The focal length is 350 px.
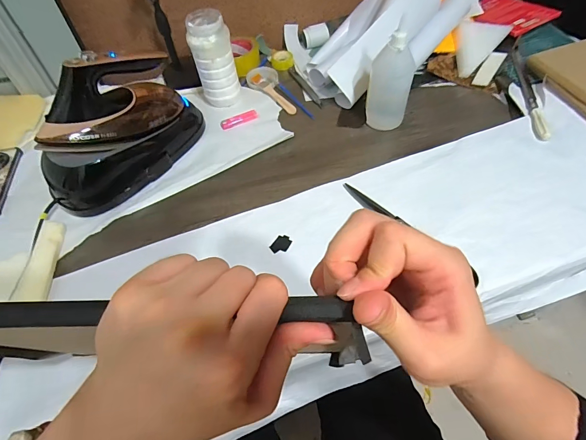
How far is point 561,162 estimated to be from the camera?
60.3 cm

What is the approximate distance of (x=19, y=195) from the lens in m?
0.639

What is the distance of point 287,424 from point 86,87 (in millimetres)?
982

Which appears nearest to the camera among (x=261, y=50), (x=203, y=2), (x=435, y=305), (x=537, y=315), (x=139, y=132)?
(x=435, y=305)

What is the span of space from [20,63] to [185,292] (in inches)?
33.36

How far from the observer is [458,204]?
58.3 centimetres

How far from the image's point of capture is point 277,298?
170mm

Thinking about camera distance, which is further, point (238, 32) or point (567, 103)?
point (238, 32)

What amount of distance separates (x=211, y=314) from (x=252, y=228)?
1.354ft

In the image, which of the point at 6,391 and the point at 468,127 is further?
the point at 468,127

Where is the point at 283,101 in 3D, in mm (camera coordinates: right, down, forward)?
(-21, -251, 739)

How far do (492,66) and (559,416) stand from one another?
716 mm

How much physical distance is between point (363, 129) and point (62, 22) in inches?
25.20

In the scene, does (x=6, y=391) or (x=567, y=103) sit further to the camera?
(x=567, y=103)

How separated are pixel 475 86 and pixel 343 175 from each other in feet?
1.230

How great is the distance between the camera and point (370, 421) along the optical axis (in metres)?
0.480

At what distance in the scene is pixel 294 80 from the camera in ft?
2.595

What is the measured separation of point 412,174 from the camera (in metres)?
0.606

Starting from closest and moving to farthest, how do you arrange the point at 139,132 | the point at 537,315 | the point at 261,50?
the point at 139,132, the point at 261,50, the point at 537,315

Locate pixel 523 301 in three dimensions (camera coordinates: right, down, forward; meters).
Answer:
(0.348, 0.123, 0.525)

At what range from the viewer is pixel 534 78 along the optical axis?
0.733 metres

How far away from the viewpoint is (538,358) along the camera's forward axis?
1.108 metres

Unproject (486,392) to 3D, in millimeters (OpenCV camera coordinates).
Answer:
(126, 112, 227)
